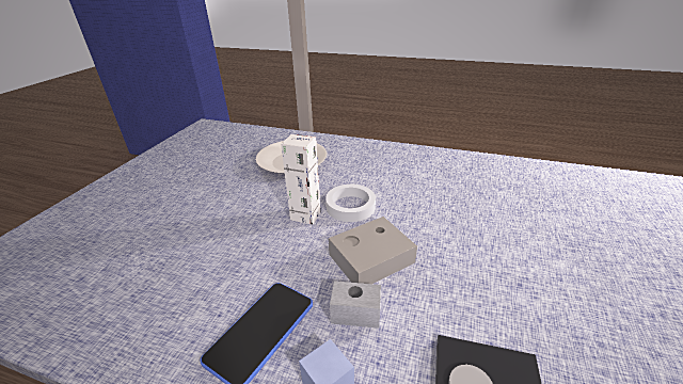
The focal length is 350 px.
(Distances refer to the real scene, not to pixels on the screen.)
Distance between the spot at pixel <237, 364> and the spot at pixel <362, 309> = 17.3 cm
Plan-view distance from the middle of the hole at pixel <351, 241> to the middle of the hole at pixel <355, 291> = 11.1 cm
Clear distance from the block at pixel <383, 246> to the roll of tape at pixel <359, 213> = 5.0 cm
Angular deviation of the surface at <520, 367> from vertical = 90°
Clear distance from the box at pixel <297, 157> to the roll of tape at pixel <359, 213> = 1.3 cm
